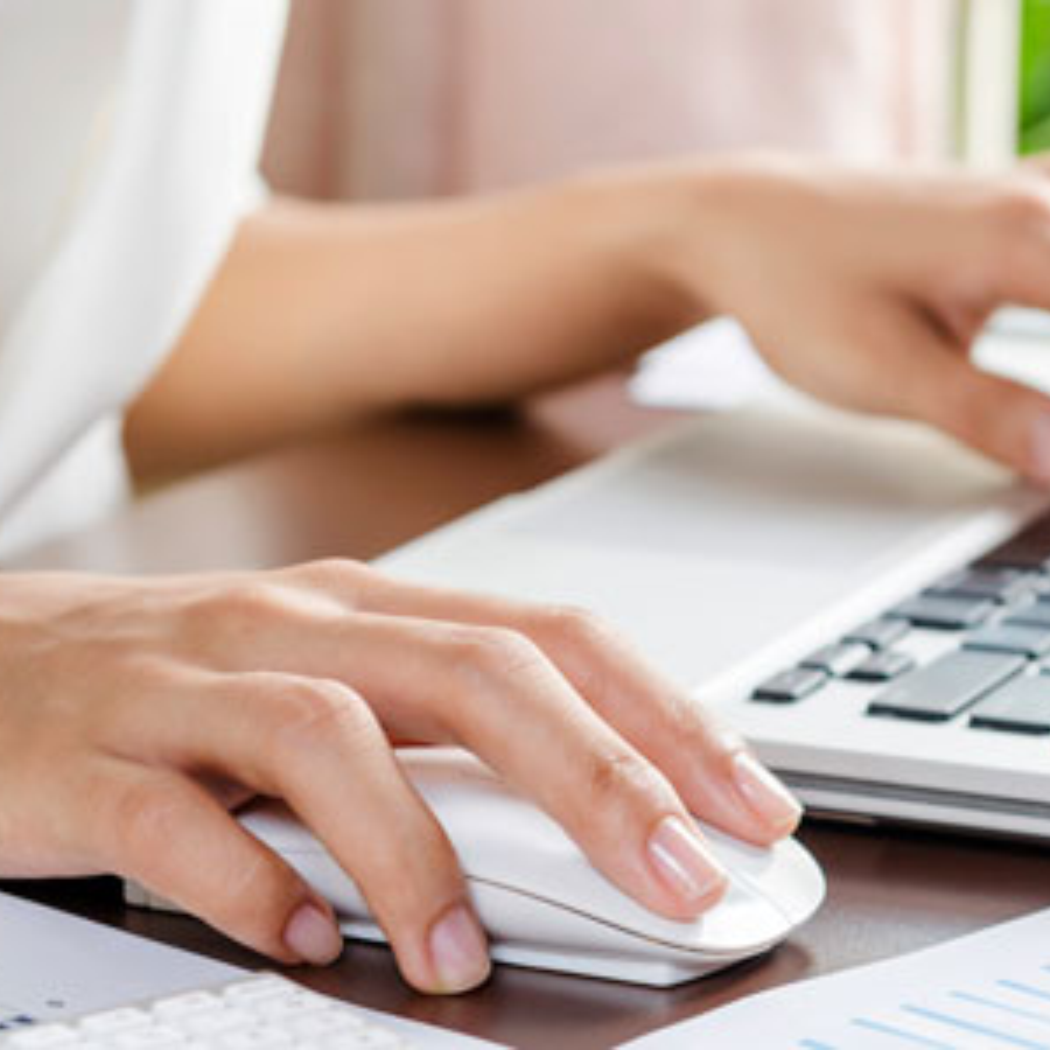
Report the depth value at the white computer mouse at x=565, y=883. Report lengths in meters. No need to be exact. 0.67 m
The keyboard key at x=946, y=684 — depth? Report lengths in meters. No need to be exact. 0.75 m
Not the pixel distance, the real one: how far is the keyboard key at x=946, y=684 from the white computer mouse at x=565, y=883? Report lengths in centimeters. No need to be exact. 11 cm
